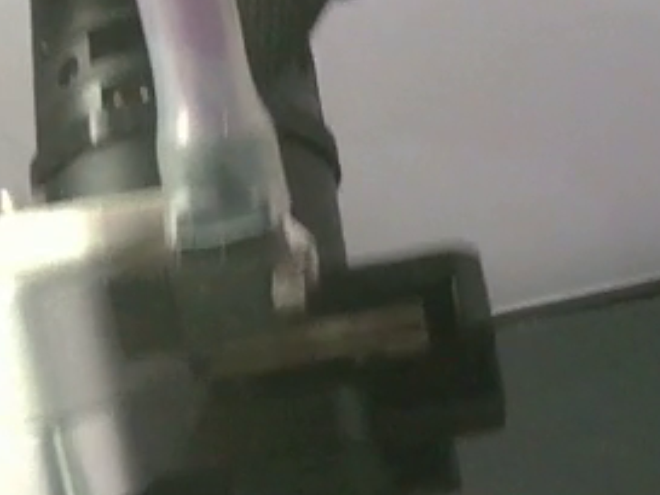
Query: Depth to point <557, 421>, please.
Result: 57.0 cm
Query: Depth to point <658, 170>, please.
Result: 65.5 cm
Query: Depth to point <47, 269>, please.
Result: 10.0 cm
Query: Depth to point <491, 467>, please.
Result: 56.0 cm
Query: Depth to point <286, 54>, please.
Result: 18.1 cm
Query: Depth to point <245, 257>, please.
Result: 12.5 cm
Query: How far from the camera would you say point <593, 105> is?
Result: 63.2 cm
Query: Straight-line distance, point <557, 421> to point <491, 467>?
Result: 4.4 cm
